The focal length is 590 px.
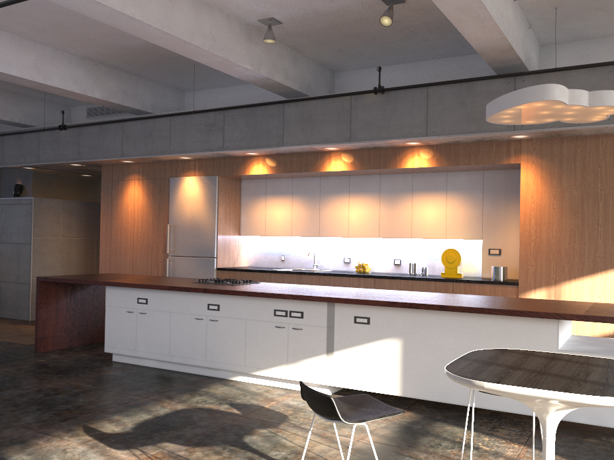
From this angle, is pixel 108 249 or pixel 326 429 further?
pixel 108 249

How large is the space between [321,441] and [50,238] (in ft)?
26.5

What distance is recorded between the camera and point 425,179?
788 cm

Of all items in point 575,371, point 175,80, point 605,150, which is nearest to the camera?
point 575,371

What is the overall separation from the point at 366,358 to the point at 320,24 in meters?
3.83

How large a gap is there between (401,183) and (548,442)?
5.83 meters

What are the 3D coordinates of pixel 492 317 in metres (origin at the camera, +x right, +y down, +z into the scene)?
(1.54, 0.73, 4.78)

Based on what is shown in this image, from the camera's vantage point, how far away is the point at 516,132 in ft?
20.6

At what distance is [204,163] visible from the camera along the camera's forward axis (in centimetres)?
917

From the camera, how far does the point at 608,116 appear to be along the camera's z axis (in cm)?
512

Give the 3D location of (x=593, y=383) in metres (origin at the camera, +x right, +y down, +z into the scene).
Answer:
(1.12, 0.60, 2.22)

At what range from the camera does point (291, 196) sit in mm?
8990

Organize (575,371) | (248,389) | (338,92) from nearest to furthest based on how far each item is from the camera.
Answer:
(575,371) < (248,389) < (338,92)

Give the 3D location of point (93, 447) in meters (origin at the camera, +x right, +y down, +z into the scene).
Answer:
(-1.49, 1.53, 4.19)

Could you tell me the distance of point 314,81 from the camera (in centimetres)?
819

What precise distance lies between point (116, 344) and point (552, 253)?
5.16 m

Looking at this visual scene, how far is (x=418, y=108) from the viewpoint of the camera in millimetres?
6872

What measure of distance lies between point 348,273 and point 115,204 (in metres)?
4.43

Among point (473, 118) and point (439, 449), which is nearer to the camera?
point (439, 449)

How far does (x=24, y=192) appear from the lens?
10789mm

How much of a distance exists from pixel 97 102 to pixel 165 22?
3588 millimetres

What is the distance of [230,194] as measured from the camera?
9260 millimetres

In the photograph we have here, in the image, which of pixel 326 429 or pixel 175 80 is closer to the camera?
pixel 326 429
